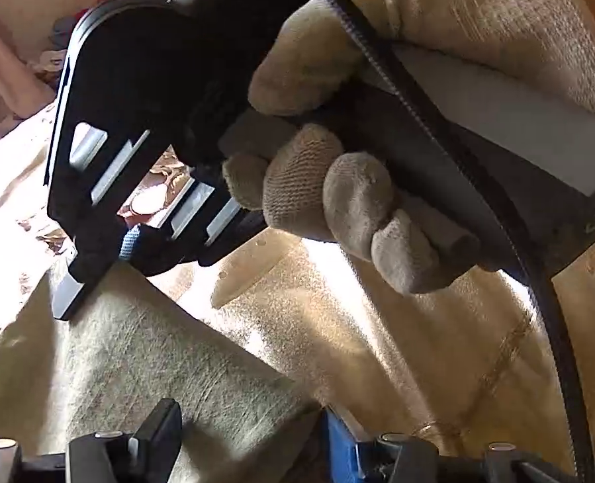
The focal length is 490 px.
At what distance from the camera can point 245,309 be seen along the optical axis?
223mm

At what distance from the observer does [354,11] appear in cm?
10.3

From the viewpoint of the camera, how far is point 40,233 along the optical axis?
1.284 ft

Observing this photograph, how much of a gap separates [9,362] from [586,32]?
0.764 feet

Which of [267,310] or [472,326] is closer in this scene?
[472,326]

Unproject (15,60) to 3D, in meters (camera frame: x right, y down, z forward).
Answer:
(-1.158, -0.804, 1.743)

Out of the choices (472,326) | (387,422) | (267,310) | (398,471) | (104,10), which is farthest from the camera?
(267,310)

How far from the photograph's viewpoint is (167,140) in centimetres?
16.7

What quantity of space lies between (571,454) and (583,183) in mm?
127

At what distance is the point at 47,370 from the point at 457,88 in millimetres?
187

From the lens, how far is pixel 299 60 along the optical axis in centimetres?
12.0

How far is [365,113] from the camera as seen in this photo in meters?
0.118

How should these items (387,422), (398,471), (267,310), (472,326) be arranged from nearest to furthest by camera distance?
(398,471) → (387,422) → (472,326) → (267,310)

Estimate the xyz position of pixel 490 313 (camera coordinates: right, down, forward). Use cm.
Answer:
(8.0, 2.8, 19.1)

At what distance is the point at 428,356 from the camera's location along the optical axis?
17.6 centimetres

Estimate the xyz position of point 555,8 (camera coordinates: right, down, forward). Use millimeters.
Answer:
(57, -52, 89)

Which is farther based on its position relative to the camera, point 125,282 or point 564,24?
point 125,282

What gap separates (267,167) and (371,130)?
32 mm

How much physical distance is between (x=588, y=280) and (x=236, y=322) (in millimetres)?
165

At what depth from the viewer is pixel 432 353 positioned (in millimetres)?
177

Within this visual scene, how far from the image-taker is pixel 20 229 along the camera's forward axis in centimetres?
42.4

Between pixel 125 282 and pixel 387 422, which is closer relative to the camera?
pixel 387 422

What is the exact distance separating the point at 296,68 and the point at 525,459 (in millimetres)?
105
